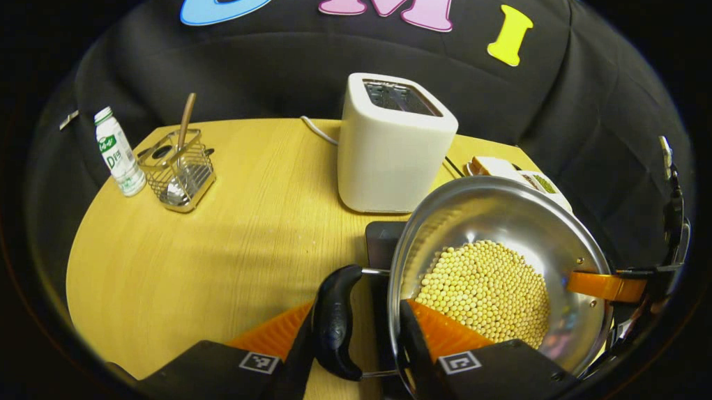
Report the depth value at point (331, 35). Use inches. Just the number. 16.7
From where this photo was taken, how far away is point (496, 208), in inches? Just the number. 8.2
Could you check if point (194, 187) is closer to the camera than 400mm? yes
